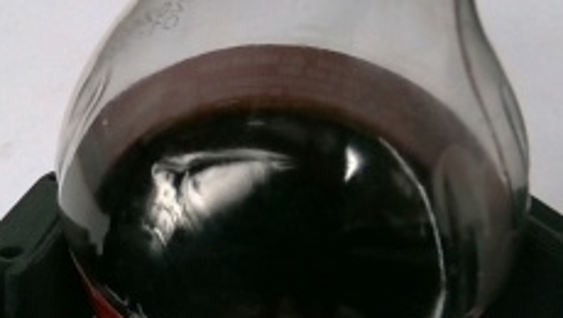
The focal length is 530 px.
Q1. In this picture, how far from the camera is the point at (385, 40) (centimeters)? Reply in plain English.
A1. Seen from the camera, the point at (385, 40) lies at a depth of 6.5 centimeters.

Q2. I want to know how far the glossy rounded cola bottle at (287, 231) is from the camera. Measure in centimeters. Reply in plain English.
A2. From the lens, the glossy rounded cola bottle at (287, 231) is about 6.5 centimeters away.

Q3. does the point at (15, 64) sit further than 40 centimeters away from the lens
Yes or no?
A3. No

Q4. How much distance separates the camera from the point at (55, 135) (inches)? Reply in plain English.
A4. In camera coordinates, the point at (55, 135) has a depth of 10.2 inches.

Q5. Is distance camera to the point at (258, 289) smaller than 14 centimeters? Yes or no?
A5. Yes

